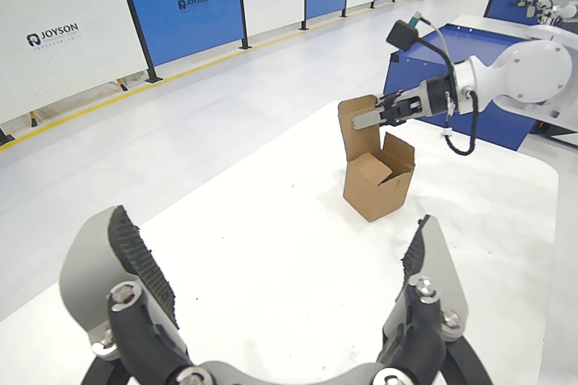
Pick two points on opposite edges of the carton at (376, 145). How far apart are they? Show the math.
Actual span ≈ 20.7 cm
Edges: (373, 96), (381, 216)
Span in the image = √((381 - 373)² + (216 - 96)²) = 120 px
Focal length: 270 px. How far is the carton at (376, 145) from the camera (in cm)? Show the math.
Distance from the camera = focal length · actual span / span in the image = 270 · 20.7 / 120 = 46.6 cm
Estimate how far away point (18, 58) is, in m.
1.87
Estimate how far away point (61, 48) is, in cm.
206.9
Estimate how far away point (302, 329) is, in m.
0.34
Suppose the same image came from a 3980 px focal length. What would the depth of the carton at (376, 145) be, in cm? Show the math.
Distance from the camera = focal length · actual span / span in the image = 3980 · 20.7 / 120 = 686.5 cm
